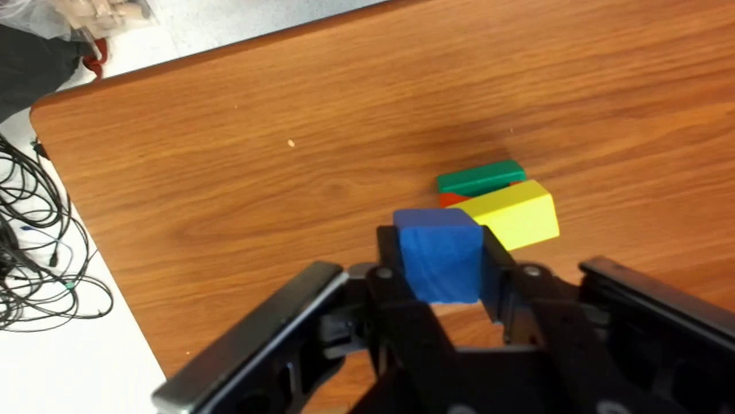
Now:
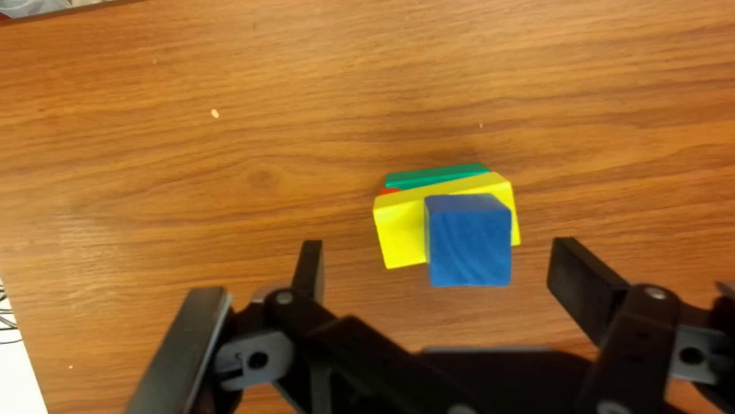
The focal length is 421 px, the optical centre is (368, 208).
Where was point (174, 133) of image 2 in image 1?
[258, 163]
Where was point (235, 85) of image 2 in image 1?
[306, 119]
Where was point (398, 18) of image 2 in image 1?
[440, 51]
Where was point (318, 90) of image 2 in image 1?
[377, 116]
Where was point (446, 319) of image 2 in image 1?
hidden
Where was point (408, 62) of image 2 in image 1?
[450, 86]
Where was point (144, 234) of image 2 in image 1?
[240, 244]
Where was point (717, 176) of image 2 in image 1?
[698, 149]
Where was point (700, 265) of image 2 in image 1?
[685, 218]
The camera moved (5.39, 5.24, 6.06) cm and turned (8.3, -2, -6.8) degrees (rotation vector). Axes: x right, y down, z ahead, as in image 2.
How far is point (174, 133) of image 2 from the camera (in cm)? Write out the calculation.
Same point in image 1: (258, 163)
Lens distortion: small
Without the rotation = (258, 163) rotated by (-8.3, 2, 6.8) degrees = (277, 213)
Parallax in x = 277 - 174 = 103 px
Pixels from centre = 277 - 368 = -91 px
Depth = (focal length * move right - pixels from centre * move ahead) / parallax = (421 * 5.39 - (-91) * 6.06) / 103 = (2269.19 - (-551.46)) / 103 = 2820.65 / 103 = 27.4 cm
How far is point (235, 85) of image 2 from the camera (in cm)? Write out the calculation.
Same point in image 1: (306, 119)
Lens distortion: small
Without the rotation = (306, 119) rotated by (-8.3, 2, 6.8) degrees = (329, 176)
Parallax in x = 329 - 235 = 94 px
Pixels from centre = 329 - 368 = -39 px
Depth = (focal length * move right - pixels from centre * move ahead) / parallax = (421 * 5.39 - (-39) * 6.06) / 94 = (2269.19 - (-236.34)) / 94 = 2505.53 / 94 = 26.7 cm
